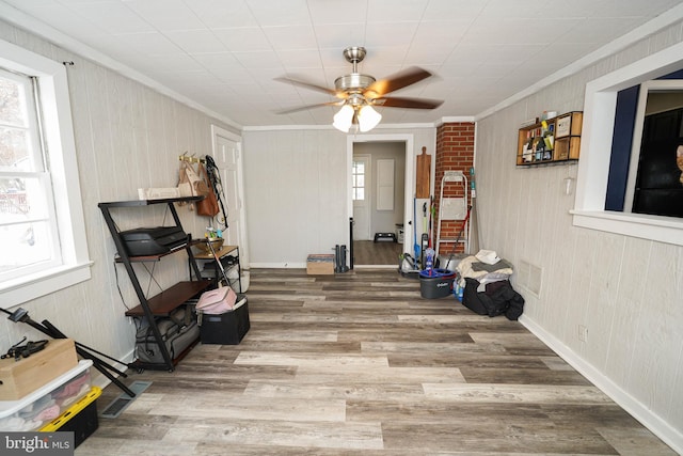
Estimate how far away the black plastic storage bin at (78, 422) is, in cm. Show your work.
Endpoints: (58, 431), (95, 401)
Real span ~ 27.2 cm
Span in pixels = sqrt((95 - 58)**2 + (431 - 401)**2) = 48 px
Focal length ~ 280 px
Distance = focal length * real span / span in pixels = 280 * 27.2 / 48 = 158.7 cm
